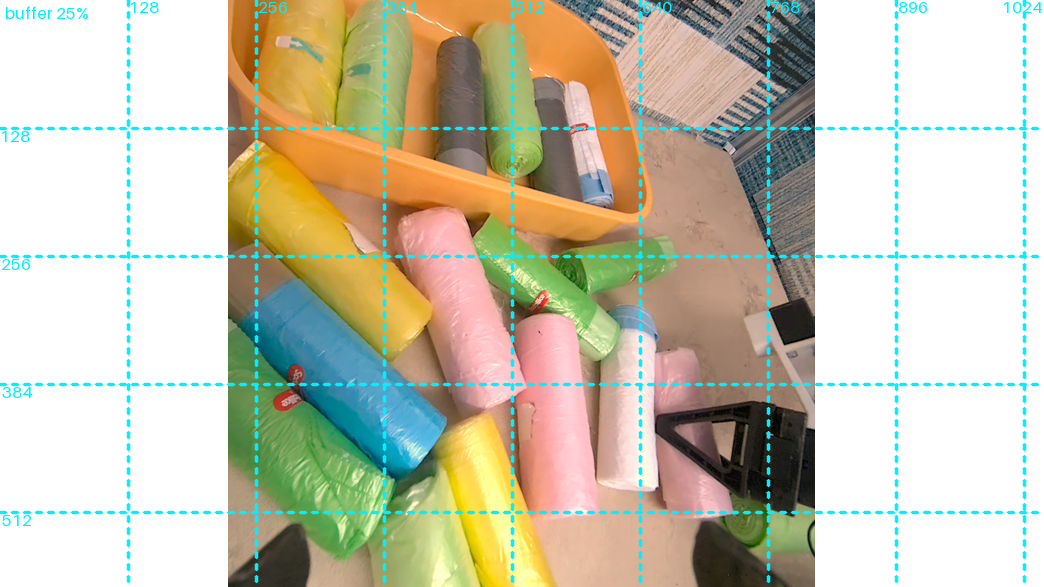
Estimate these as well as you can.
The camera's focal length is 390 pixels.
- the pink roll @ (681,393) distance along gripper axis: 214 millimeters
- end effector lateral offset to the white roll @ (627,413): 99 millimeters to the right
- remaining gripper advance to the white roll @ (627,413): 185 millimeters
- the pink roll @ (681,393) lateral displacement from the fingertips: 155 millimeters to the right
